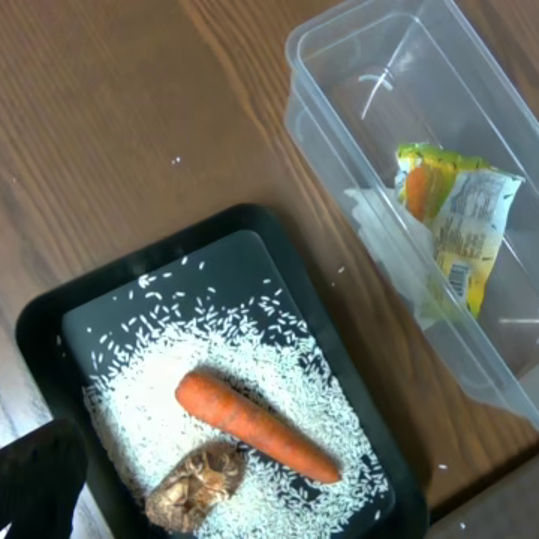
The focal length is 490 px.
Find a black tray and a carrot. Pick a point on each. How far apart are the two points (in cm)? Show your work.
Black tray: at (62, 367), depth: about 33.7 cm
Carrot: at (208, 397), depth: about 33.2 cm
Offset across the image: about 10.5 cm
Depth offset = 33.7 - 33.2 = 0.5 cm
Straight-line distance = sqrt(offset across the image^2 + depth offset^2) = sqrt(10.5^2 + 0.5^2) = 10.5 cm
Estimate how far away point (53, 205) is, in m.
0.36
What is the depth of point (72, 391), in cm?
33.6
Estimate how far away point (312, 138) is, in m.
0.37
